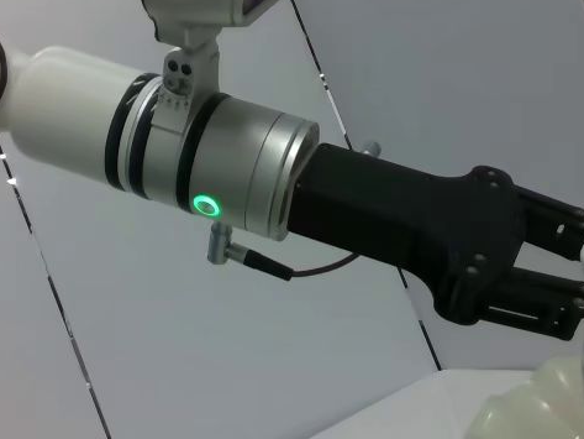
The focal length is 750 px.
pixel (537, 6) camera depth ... 646 mm
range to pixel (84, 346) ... 829 mm
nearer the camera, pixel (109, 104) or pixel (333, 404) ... pixel (109, 104)
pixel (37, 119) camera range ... 354 mm
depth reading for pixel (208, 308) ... 874 mm
